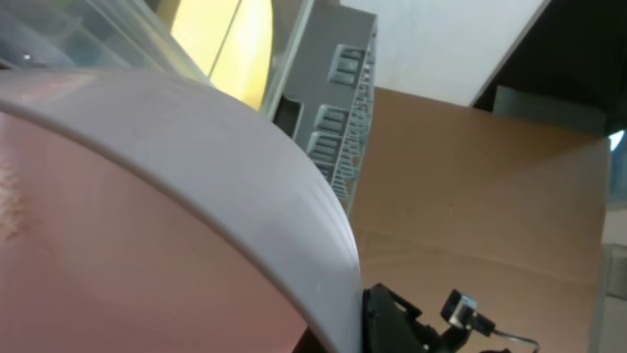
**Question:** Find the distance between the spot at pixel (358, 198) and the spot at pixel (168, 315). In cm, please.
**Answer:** 101.4

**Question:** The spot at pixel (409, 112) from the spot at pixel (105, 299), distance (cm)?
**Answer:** 110.8

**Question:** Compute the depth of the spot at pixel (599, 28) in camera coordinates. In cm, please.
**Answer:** 77.2

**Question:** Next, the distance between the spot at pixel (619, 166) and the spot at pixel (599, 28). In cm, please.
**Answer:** 179.3

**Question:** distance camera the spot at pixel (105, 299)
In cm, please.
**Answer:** 14.2

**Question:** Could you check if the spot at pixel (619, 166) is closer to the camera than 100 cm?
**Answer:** nope

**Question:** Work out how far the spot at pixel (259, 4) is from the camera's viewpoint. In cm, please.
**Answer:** 37.3

